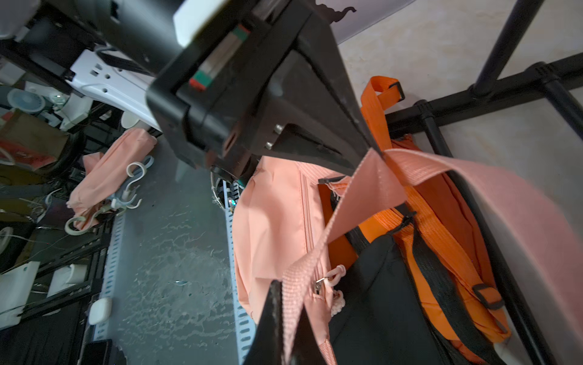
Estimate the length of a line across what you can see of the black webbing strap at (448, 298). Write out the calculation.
Real size ≈ 2.3 cm
Edges: (439, 305), (457, 293)
Size in the image = √((457 - 439)² + (305 - 293)²) = 22 px
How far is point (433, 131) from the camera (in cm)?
33.1
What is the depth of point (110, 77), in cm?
28.4
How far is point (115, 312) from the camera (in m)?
0.473
